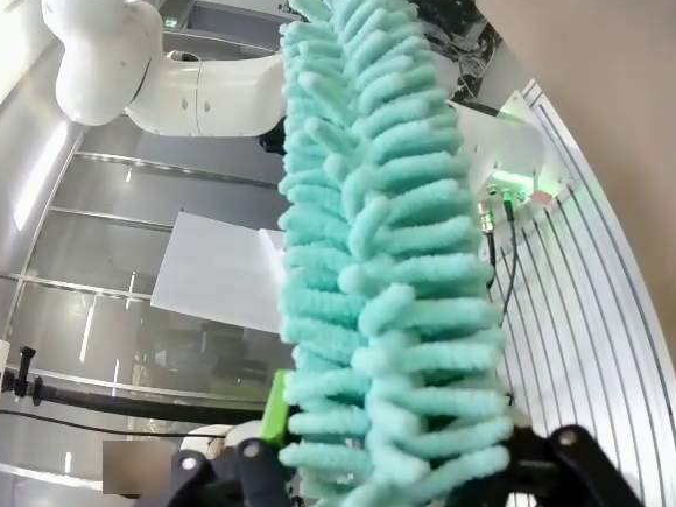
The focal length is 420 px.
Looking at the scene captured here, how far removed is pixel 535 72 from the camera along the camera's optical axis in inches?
19.51

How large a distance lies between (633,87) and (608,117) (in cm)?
4.6

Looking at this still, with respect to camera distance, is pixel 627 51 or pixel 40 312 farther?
pixel 40 312

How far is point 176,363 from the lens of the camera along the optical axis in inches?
99.76

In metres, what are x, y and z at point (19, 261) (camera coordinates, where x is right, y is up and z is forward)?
(-2.196, -0.035, 2.357)

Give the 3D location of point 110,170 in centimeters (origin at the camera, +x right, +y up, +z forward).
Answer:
(-183.7, 68.8, 306.7)

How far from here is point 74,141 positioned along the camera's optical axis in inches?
116.94

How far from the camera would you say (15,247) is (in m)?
2.303

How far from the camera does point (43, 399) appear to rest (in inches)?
12.80

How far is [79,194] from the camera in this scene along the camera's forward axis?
286.1 cm

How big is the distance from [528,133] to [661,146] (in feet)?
1.028

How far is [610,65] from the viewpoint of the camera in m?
0.368

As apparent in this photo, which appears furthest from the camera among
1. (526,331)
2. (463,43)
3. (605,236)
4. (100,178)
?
(100,178)

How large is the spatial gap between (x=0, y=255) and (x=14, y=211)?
0.318m

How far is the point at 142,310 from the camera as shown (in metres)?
2.619

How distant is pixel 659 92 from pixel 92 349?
9.389ft

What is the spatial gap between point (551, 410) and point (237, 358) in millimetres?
2438

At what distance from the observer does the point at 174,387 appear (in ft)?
8.024

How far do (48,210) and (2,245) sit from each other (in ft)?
1.996

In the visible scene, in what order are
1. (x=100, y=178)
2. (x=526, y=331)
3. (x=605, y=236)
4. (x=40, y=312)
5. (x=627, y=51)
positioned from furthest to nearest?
(x=100, y=178) → (x=40, y=312) → (x=526, y=331) → (x=605, y=236) → (x=627, y=51)

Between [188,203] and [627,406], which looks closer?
[627,406]

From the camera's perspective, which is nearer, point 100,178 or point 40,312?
point 40,312

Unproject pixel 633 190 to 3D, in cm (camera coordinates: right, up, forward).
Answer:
(28.2, 6.2, 33.4)
